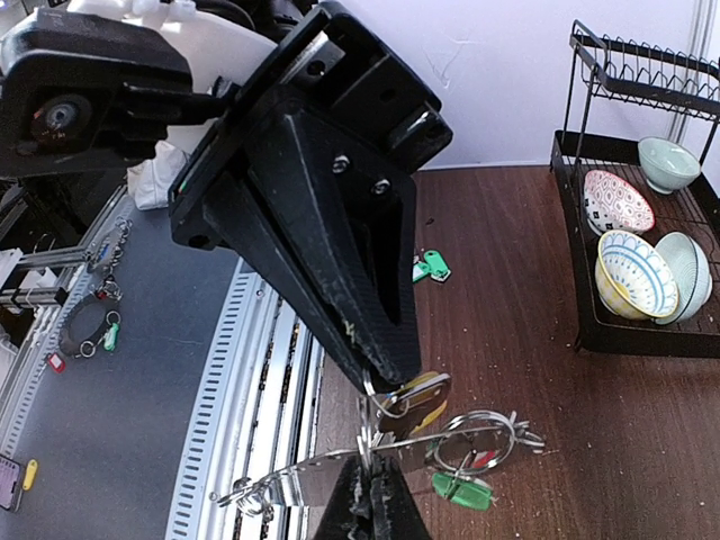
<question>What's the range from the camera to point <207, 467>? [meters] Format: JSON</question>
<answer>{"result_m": 0.353}</answer>
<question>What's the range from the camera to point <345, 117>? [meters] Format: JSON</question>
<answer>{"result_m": 0.118}</answer>
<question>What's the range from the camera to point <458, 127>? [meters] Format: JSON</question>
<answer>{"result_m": 0.661}</answer>
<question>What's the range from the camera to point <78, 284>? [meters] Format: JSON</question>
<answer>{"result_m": 0.594}</answer>
